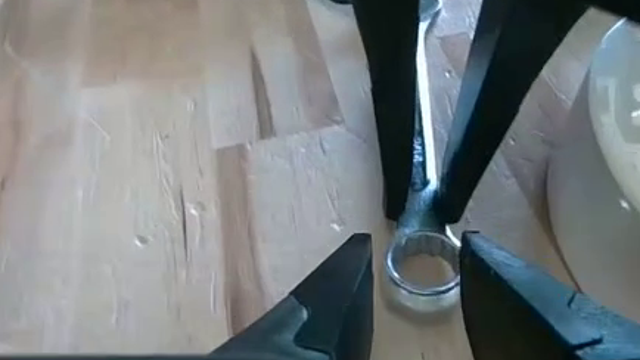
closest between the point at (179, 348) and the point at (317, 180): The point at (179, 348).
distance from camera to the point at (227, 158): 6.0 inches.
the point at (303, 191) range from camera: 5.6 inches.
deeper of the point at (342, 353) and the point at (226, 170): The point at (226, 170).
